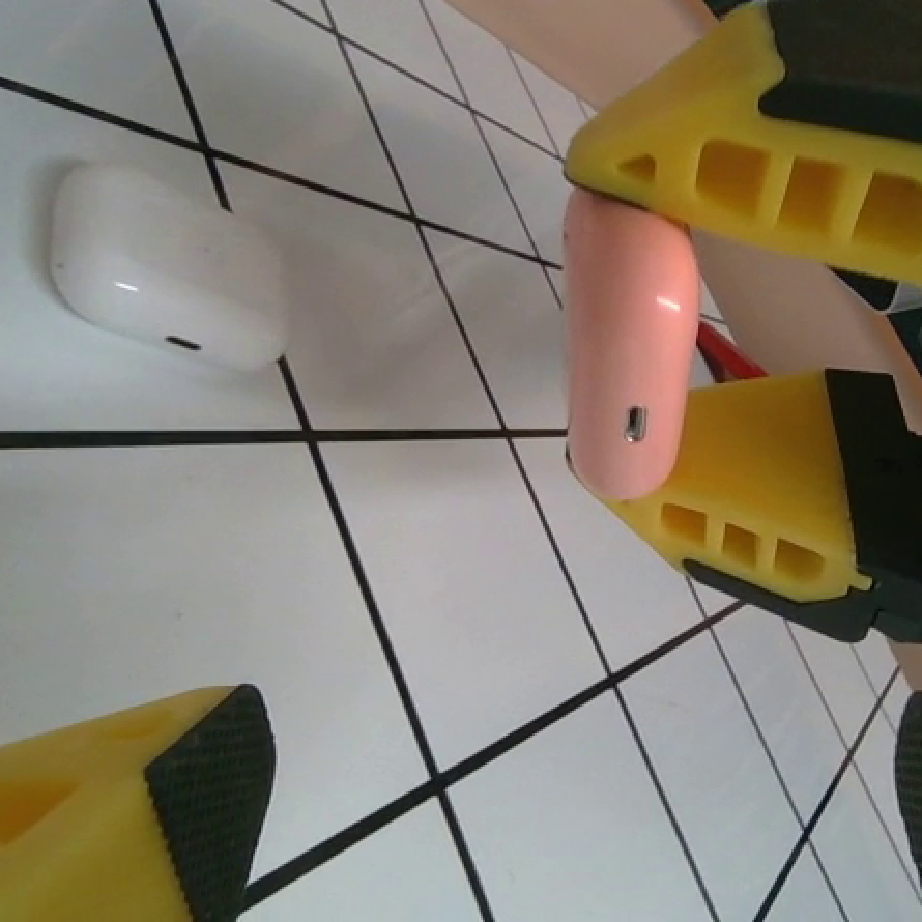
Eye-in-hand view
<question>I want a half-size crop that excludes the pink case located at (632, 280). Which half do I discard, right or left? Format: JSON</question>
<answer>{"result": "right"}</answer>
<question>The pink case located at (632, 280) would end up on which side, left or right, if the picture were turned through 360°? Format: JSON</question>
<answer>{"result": "right"}</answer>
